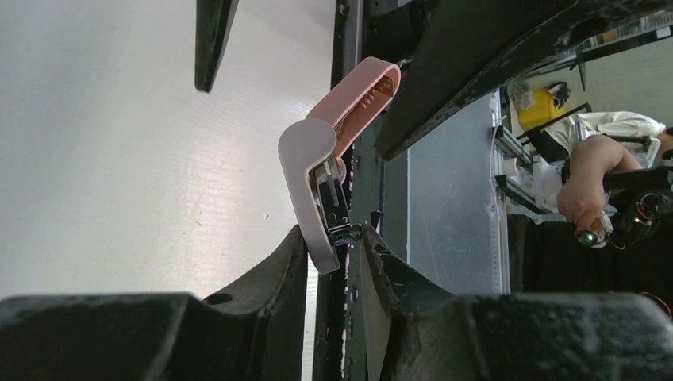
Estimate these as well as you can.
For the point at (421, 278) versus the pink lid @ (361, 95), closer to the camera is the point at (421, 278).
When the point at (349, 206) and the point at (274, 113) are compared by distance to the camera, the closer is the point at (274, 113).
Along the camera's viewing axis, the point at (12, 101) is 18.7 centimetres out.
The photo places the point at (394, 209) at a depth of 45.7 centimetres.
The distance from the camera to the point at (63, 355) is 3.1 centimetres.
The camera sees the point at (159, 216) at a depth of 23.9 centimetres.
